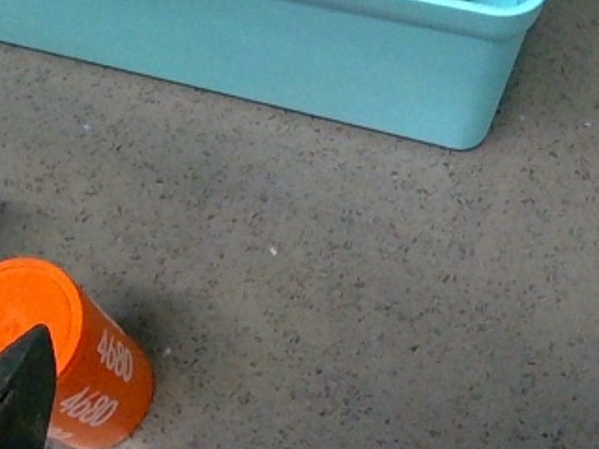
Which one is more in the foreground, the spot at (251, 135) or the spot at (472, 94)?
The spot at (472, 94) is closer.
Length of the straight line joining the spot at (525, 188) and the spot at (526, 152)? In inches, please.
0.7 in or so.
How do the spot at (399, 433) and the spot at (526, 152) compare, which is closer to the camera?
The spot at (399, 433), it seems.
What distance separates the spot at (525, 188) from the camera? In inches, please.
Roughly 12.2 in from the viewpoint.
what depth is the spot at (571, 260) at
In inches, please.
Its depth is about 11.6 in.
